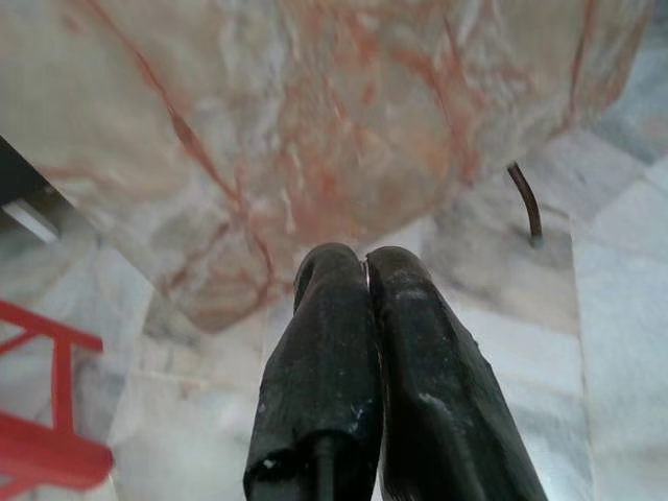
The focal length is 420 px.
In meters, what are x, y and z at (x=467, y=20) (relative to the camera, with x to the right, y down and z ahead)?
(0.162, -0.271, 0.503)

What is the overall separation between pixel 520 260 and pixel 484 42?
47.3cm

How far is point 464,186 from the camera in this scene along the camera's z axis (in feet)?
2.297

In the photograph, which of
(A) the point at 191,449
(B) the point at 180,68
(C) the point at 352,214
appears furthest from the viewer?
(A) the point at 191,449

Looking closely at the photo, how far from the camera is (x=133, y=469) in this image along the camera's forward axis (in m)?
0.794

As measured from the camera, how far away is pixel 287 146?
0.498m

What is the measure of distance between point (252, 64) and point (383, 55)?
0.511ft

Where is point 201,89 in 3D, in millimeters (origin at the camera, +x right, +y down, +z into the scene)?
(-128, -154, 414)

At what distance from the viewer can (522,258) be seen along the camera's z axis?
0.860m

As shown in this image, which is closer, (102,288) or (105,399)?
(105,399)

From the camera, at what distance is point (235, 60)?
0.411 m

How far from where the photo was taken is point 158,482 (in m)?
0.771

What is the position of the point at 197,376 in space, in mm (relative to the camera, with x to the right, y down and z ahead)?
(-276, 268, 867)

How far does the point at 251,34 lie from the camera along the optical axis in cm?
40.4

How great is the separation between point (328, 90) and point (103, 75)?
225 millimetres

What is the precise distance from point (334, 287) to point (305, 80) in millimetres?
429

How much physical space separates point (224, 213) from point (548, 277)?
25.50 inches

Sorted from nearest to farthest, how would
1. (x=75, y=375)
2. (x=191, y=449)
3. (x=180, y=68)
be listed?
(x=180, y=68) → (x=191, y=449) → (x=75, y=375)

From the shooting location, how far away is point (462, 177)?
0.685 metres

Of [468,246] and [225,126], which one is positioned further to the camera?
[468,246]

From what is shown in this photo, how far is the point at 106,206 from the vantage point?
445 mm

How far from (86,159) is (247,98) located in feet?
0.554

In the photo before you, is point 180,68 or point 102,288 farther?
point 102,288
